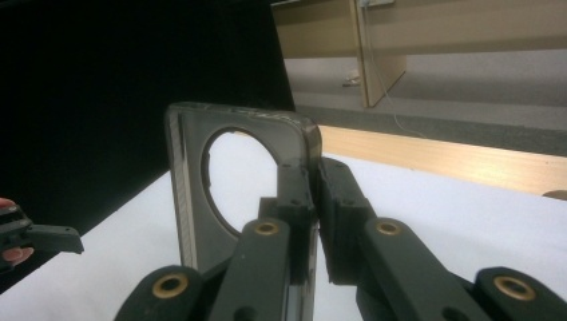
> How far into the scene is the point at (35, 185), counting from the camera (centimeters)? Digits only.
74.3
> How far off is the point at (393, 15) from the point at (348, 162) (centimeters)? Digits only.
133.9
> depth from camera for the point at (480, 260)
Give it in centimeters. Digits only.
25.6
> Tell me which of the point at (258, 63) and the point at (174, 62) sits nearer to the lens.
point at (174, 62)
